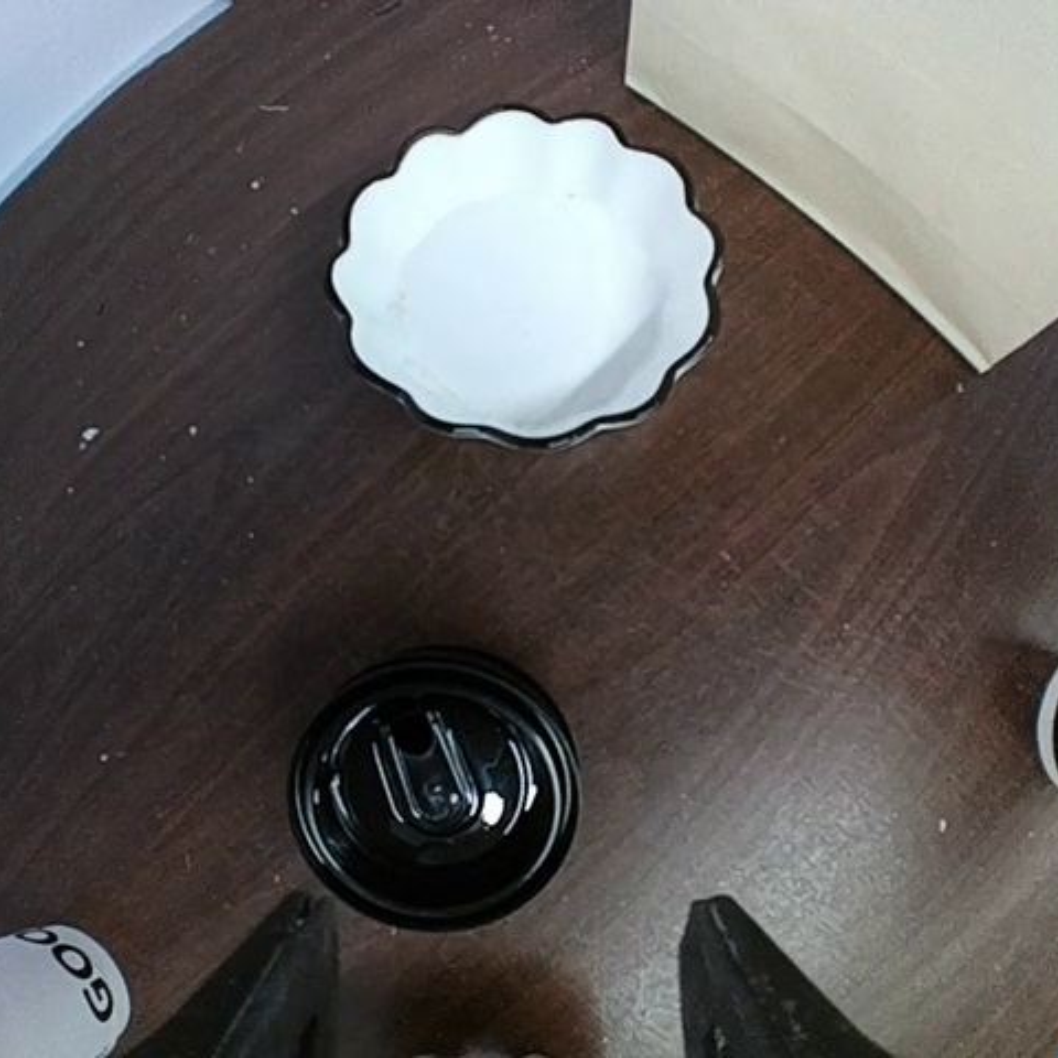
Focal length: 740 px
**Question:** Compared to 4 cm, is the black lid at (435, 776) wider?
[1] Yes
[2] No
**Answer:** 1

**Question:** Give me the depth of the black lid at (435, 776).
[1] 45.9 cm
[2] 22.8 cm
**Answer:** 2

**Question:** Give an estimate of the distance between the paper cup at (45, 992) and the black lid at (435, 776).
[1] 18.2 cm
[2] 8.9 cm
**Answer:** 1

